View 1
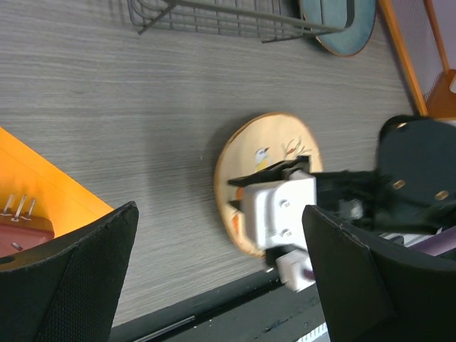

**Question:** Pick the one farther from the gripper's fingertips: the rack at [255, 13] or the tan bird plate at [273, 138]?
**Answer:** tan bird plate

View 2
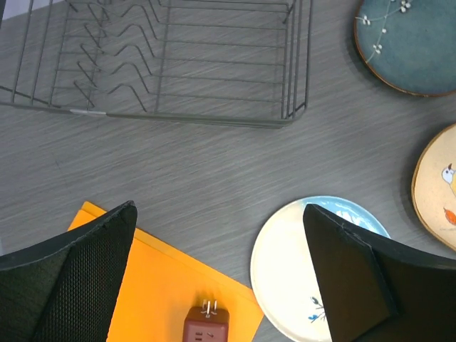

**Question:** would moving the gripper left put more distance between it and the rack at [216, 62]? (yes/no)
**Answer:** no

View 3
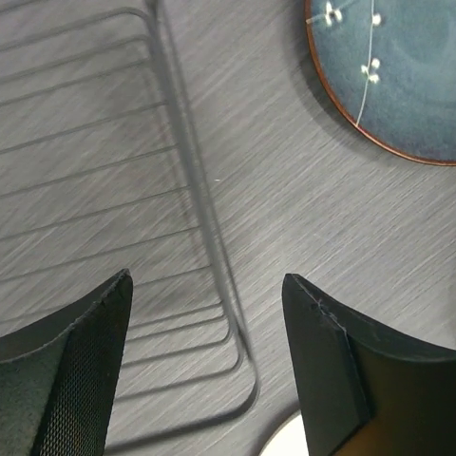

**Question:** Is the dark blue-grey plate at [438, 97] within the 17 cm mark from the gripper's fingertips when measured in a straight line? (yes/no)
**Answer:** no

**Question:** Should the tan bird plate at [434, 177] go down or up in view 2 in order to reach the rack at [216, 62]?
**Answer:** up

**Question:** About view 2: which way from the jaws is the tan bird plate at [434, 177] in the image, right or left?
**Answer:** right

